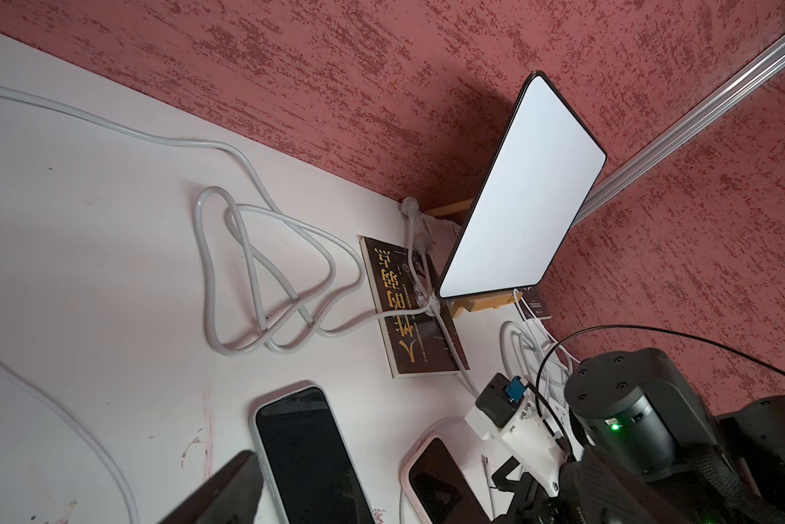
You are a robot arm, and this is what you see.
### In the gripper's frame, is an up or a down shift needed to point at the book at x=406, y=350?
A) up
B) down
B

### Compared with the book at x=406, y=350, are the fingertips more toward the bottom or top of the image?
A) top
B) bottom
B

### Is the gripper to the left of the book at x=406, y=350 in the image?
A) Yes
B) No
B

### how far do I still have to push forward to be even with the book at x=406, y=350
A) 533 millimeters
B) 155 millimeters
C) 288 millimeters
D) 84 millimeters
C

